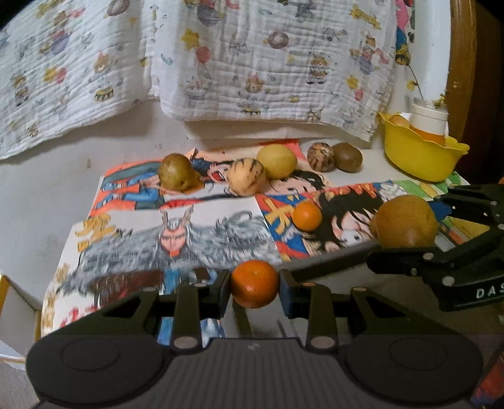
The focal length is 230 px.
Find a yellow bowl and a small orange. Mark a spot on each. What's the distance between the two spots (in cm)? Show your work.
Yellow bowl: pixel (429, 161), depth ≈ 34.1 cm
Small orange: pixel (254, 280), depth ≈ 13.7 cm
Difference across the image ≈ 36.2 cm
Depth difference = 34.1 − 13.7 = 20.4 cm
Total distance = √(difference across the image² + depth difference²) = √(36.2² + 20.4²) = 41.6 cm
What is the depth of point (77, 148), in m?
0.33
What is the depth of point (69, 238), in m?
0.22
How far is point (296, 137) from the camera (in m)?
0.43
